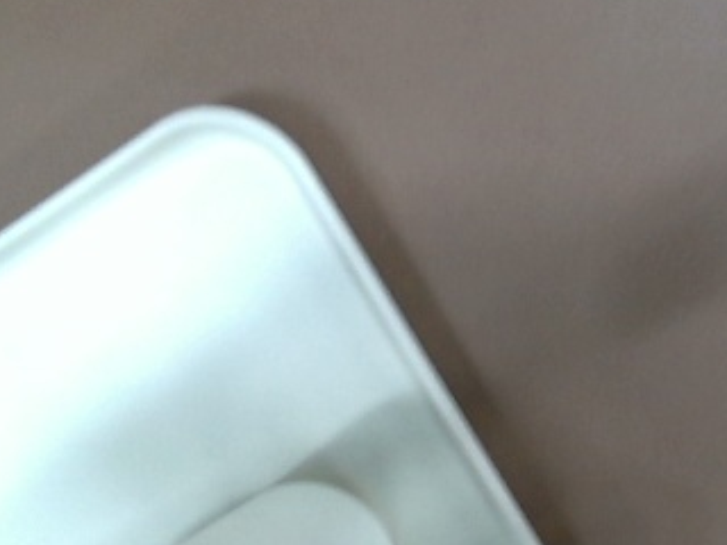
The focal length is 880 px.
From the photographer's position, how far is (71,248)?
0.30 metres

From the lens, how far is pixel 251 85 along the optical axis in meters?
0.28

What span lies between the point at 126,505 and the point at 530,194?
0.17 metres

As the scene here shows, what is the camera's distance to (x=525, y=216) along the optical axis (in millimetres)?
257

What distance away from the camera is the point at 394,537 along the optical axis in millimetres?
284

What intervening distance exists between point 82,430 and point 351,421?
9.4 centimetres

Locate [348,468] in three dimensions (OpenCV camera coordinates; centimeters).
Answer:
(-0.4, 6.3, 28.5)

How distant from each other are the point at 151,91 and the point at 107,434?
0.374 feet

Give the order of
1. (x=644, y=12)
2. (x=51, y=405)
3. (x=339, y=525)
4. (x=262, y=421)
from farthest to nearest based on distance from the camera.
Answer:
(x=51, y=405)
(x=262, y=421)
(x=339, y=525)
(x=644, y=12)

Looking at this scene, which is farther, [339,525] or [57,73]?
[57,73]

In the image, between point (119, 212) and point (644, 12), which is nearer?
point (644, 12)

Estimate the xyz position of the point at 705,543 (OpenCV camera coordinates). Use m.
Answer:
(0.105, 0.084, 0.257)

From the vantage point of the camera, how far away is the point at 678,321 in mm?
248

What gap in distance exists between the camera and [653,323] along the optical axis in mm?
250

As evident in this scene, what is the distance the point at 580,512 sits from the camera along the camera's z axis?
267 mm

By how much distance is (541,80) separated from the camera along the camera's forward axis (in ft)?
0.82

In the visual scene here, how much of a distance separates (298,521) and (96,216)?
11.6 centimetres

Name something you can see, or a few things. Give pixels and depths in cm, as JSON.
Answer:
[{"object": "tray", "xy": [114, 339], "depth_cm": 30.1}]
